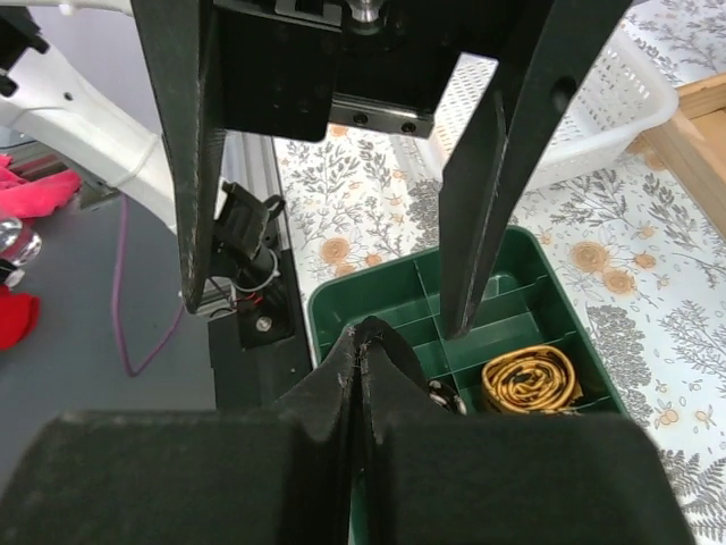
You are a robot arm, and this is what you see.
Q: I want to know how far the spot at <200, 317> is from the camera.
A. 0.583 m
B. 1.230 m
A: A
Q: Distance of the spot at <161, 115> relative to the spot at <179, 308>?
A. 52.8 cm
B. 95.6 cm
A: A
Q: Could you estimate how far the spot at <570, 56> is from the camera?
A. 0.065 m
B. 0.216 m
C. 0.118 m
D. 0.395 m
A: C
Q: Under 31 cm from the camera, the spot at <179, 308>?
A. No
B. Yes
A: A
